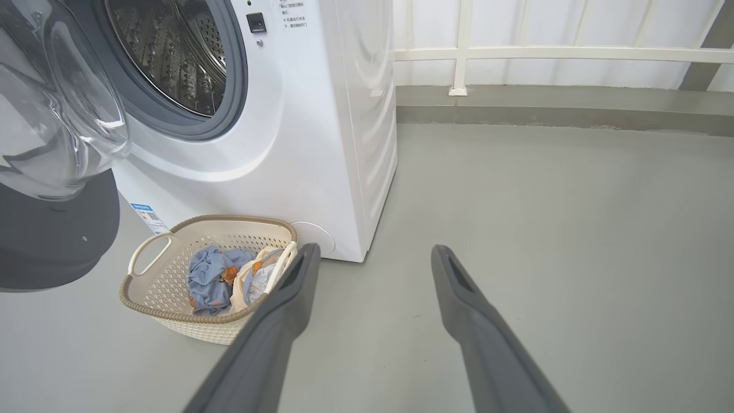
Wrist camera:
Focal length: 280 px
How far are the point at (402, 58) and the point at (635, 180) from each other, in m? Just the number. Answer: 0.826
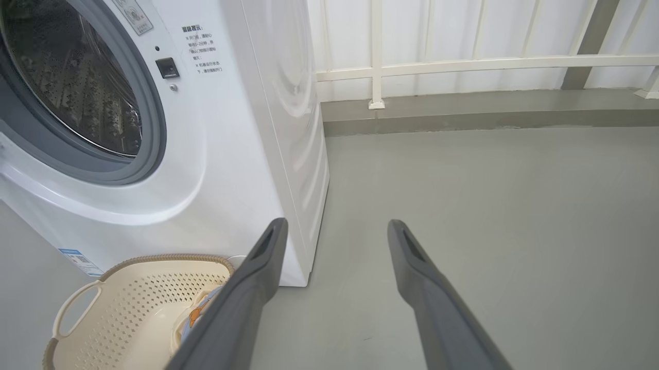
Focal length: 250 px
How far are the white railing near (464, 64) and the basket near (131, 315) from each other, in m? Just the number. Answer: 1.259
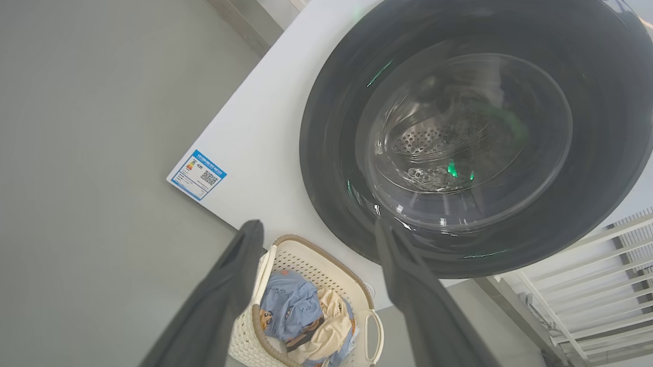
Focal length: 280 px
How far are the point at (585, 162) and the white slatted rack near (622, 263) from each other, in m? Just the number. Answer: 1.770
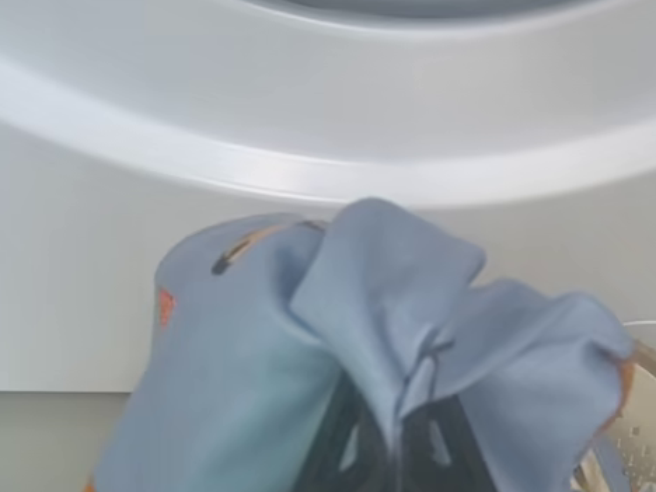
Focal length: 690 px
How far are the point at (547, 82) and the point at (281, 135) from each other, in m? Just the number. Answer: 0.103
